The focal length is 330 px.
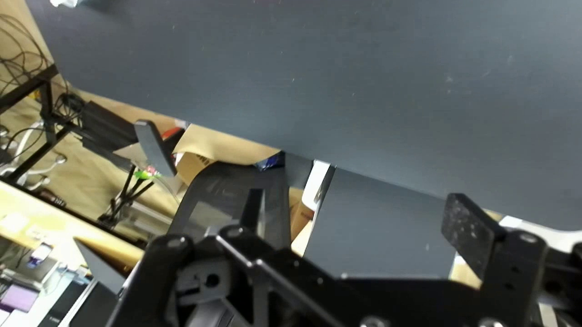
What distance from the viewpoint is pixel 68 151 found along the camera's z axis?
2.724 meters

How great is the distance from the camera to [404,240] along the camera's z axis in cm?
101.5

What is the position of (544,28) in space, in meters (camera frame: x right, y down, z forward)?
(0.356, -0.194, 0.473)

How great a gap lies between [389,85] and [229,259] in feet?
1.854

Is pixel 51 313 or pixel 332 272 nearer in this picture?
pixel 332 272

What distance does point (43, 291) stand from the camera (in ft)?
11.372

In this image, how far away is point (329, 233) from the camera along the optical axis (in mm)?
1011

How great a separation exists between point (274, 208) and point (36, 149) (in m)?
2.267

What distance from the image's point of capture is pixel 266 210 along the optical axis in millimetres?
1129

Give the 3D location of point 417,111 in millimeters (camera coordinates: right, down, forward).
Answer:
(235, -103, 629)

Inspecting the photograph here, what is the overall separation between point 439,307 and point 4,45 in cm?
271.8

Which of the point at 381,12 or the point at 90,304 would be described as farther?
the point at 90,304

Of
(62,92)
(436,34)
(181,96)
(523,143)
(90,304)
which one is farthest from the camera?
(90,304)

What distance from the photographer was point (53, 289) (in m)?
3.619

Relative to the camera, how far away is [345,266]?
1.001 metres

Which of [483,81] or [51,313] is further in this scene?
[51,313]

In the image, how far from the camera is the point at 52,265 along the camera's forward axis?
11.533ft

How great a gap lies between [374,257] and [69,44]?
38.22 inches

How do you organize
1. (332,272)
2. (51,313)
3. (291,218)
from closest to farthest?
(332,272) < (291,218) < (51,313)

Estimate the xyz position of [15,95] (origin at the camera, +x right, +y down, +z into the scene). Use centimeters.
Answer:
(-144.6, -36.6, 174.2)

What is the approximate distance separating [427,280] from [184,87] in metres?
0.756

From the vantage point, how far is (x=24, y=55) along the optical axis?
79.31 inches

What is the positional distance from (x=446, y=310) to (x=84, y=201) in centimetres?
393.6
